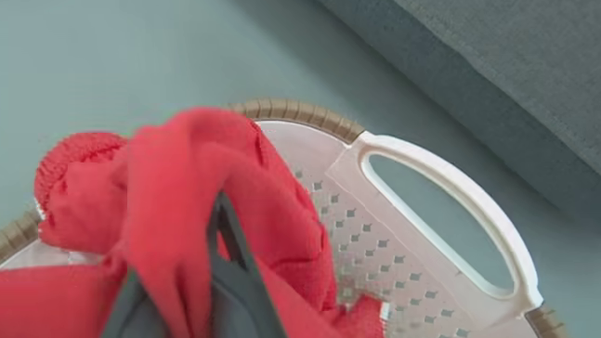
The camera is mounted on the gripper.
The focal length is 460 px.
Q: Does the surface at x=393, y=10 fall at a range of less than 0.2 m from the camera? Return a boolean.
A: false
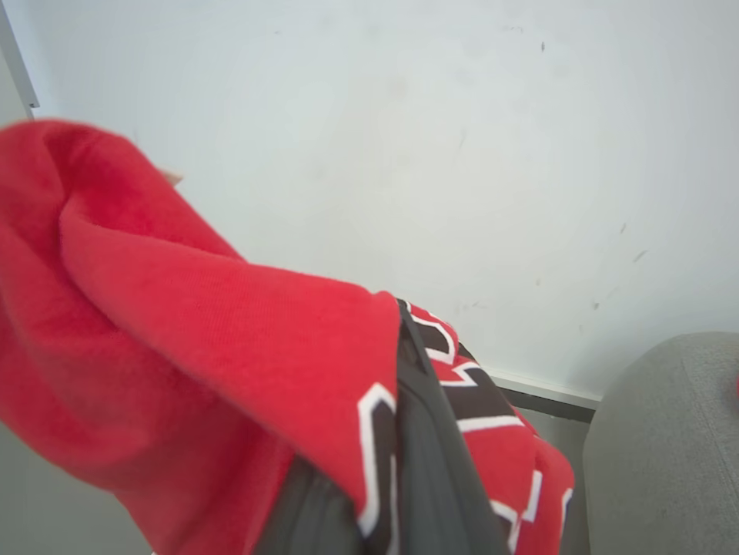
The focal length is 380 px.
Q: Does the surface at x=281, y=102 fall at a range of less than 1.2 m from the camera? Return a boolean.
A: true
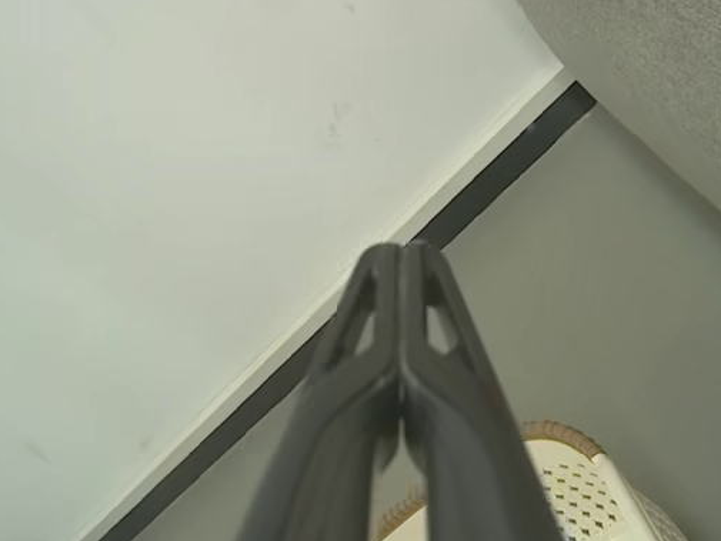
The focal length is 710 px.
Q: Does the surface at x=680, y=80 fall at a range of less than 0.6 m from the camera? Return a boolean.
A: true
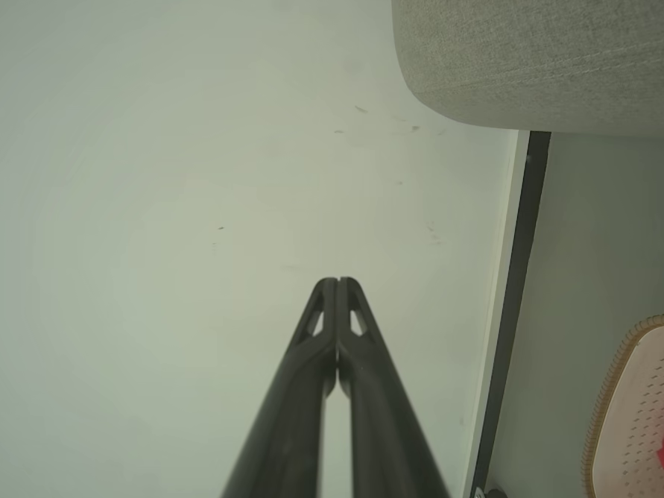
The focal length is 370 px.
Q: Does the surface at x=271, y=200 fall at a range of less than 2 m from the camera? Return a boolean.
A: true
